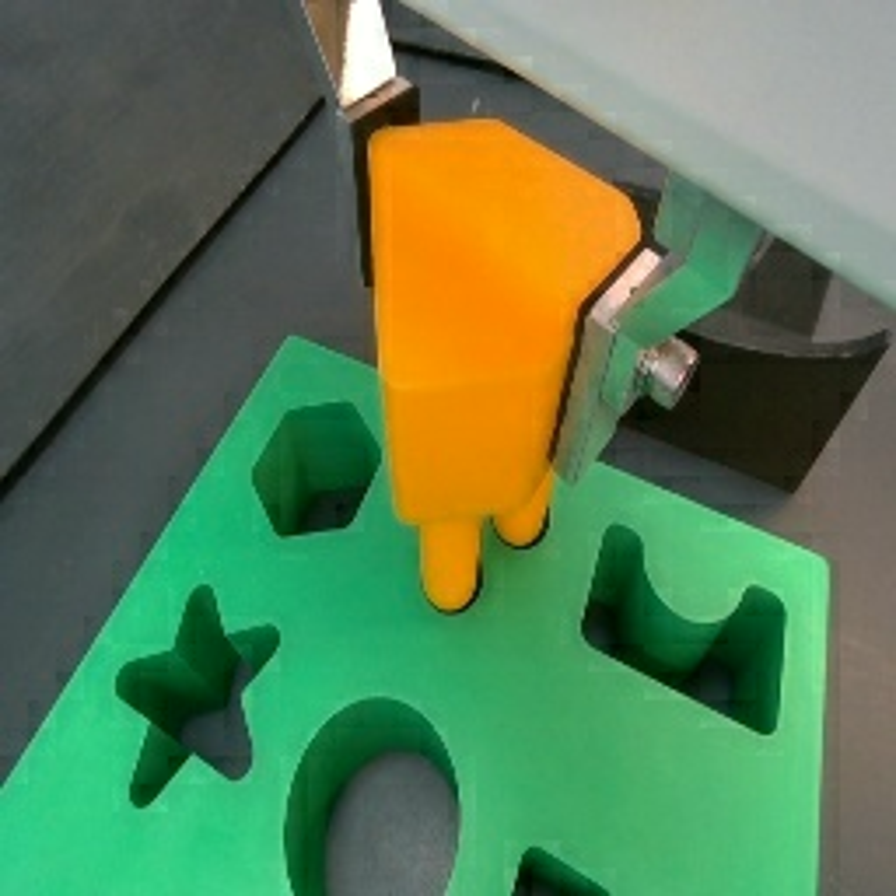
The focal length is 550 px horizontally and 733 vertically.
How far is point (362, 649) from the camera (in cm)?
18.7
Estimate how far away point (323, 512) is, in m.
0.269
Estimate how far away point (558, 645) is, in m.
0.183
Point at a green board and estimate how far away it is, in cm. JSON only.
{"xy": [631, 701], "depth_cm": 17.3}
